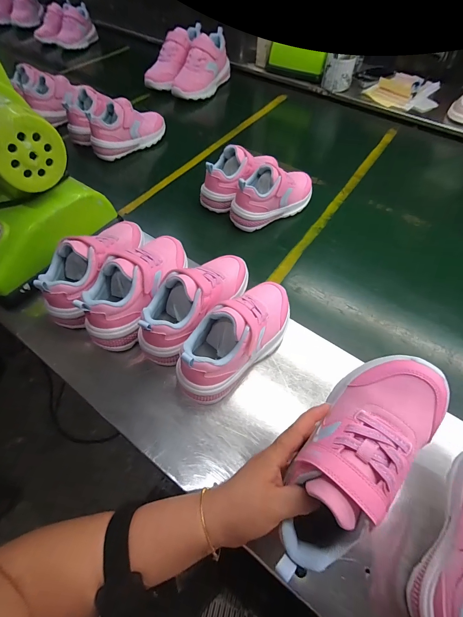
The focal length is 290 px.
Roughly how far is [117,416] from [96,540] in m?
0.135

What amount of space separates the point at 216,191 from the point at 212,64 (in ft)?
1.875

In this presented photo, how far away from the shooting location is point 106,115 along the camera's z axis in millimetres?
679

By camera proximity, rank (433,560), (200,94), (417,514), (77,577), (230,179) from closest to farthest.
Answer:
1. (77,577)
2. (433,560)
3. (417,514)
4. (230,179)
5. (200,94)

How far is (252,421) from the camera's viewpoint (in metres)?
0.362

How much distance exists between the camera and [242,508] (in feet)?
0.795

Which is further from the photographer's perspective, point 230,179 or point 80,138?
point 80,138

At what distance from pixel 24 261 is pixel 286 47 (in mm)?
966

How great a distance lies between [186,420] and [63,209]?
36.3cm

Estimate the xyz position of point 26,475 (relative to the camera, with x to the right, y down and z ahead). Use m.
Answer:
(-0.679, 0.552, 0.961)

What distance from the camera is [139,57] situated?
122.7cm

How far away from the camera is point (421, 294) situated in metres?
0.530

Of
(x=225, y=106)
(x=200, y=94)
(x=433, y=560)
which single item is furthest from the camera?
(x=225, y=106)

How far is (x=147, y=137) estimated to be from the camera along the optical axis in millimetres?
720

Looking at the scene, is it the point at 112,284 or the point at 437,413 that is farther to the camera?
the point at 112,284

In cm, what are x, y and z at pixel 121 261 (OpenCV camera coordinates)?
(-14.6, -6.2, 38.5)

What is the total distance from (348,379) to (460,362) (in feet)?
0.902

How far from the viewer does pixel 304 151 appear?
3.461ft

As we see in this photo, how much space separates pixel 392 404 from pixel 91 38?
1514 millimetres

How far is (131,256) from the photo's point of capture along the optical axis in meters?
0.392

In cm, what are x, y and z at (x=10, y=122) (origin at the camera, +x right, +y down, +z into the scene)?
(-26.4, -22.3, 34.7)

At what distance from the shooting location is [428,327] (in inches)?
18.87
